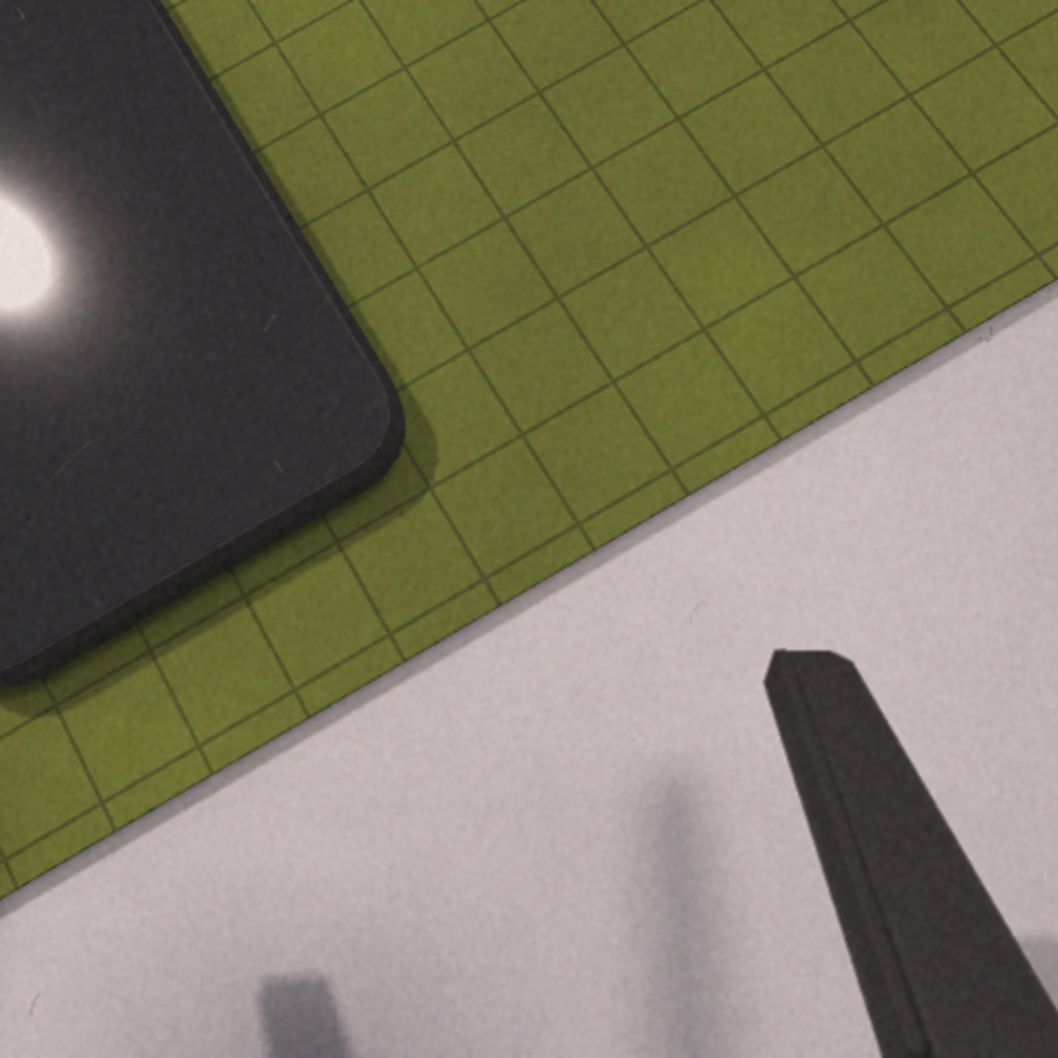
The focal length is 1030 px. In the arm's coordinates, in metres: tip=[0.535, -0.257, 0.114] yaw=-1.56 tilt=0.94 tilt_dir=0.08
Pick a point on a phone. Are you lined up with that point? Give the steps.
Phone: at (34, 303)
Going straight down, the gripper lands at: (381, 690)
Gap right in the image ≈ -0.050 m
Gap up in the image ≈ 0.055 m
Image right, in the arm's axes = (cos(yaw), sin(yaw)) = (cos(-1.56), sin(-1.56)) = (0.011, -1.000)
Image up, in the arm's axes = (-sin(yaw), cos(yaw)) = (1.000, 0.011)
Move = gap right × image right + gap up × image up = -0.050 × (0.011, -1.000) + 0.055 × (1.000, 0.011) = (0.054, 0.051) m
Target = tip + move = (0.535, -0.257) + (0.054, 0.051) = (0.589, -0.206) m
Length of the move = √(0.054² + 0.051²) = 0.074 m
Lined up (within 0.02 m)? 0.074 ≥ 0.02, so no
